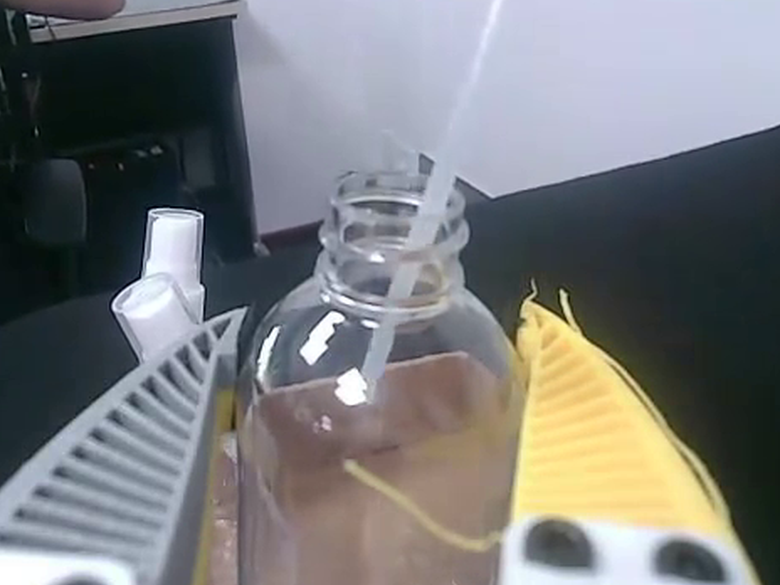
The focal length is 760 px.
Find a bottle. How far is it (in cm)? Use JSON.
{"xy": [335, 442], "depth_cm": 10.6}
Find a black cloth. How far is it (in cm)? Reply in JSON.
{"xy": [735, 266], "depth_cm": 49.7}
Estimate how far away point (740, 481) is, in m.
0.336
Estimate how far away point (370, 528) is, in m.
0.106
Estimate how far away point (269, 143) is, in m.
1.756
